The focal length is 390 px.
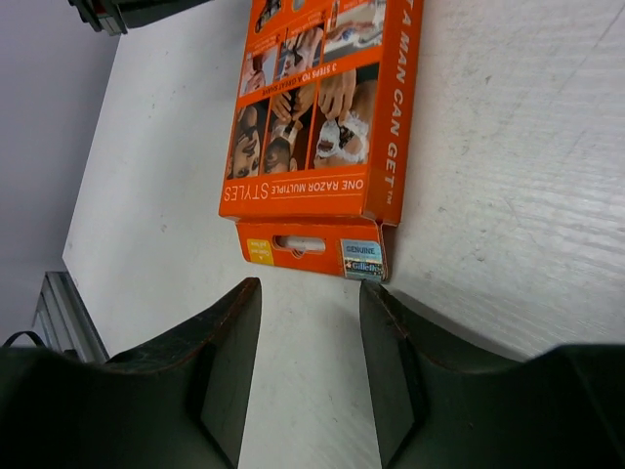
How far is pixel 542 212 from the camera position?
0.117m

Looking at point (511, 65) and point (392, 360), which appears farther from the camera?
point (511, 65)

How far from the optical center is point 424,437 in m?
0.064

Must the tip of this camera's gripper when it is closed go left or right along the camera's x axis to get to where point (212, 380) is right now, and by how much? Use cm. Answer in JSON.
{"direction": "left", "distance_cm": 1.8}

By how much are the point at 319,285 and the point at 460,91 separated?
0.100 metres

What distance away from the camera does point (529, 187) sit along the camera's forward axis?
0.121 metres

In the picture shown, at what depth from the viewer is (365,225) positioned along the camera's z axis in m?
0.143

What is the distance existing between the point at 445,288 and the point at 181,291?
0.643 feet

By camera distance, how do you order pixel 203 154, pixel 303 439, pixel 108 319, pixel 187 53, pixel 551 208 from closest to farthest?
pixel 551 208 → pixel 303 439 → pixel 203 154 → pixel 187 53 → pixel 108 319

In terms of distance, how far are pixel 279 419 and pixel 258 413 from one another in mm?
17

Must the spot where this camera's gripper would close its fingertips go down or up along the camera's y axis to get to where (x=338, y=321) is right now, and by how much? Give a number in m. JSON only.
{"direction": "down", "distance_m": 0.020}

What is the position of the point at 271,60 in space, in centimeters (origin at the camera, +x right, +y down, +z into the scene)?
(-1.9, -8.6, 19.1)

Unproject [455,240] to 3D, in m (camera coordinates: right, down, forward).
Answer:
(0.051, 0.003, 0.136)

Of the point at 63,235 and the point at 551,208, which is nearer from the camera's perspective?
the point at 551,208

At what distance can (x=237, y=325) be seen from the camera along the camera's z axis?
0.107 meters

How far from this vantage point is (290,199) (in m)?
0.162

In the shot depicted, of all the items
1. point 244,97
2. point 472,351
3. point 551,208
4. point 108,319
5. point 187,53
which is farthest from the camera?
point 108,319

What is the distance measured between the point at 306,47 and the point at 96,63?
47.8cm

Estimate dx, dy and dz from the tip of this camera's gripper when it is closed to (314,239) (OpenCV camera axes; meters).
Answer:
(0.005, -0.016, 0.023)

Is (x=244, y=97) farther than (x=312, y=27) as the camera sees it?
Yes

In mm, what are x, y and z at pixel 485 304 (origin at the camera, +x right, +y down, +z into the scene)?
(57, 23, 125)

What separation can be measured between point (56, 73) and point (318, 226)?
0.518 metres

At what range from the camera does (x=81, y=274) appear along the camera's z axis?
453 millimetres

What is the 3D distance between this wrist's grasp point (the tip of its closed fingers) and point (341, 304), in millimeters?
27

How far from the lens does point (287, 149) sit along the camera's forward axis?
17.0cm

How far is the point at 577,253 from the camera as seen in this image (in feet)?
0.359

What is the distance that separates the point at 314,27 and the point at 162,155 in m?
0.208
